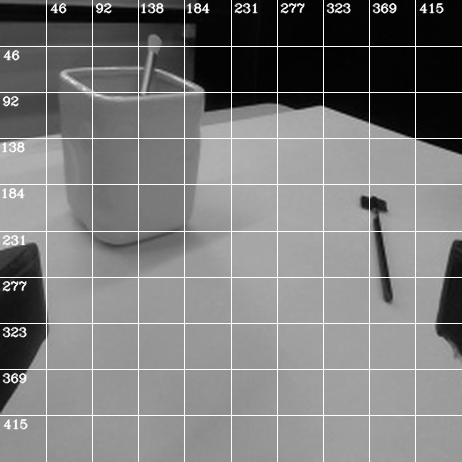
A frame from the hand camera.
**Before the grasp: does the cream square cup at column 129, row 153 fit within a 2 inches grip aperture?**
No.

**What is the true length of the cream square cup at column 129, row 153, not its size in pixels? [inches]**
5.4 inches, roughly.

